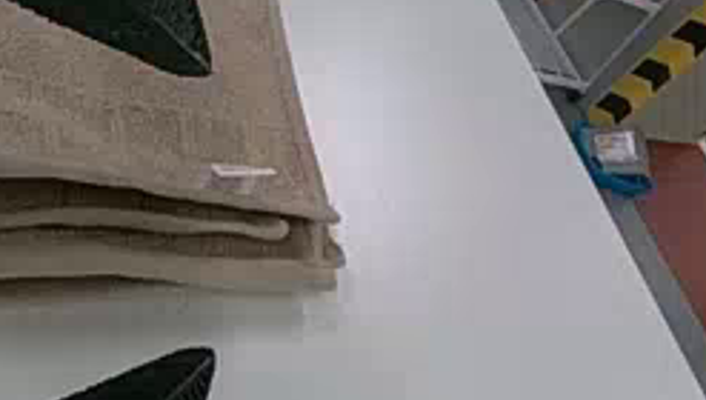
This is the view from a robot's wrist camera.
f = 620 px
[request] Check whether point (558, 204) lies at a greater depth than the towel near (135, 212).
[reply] yes
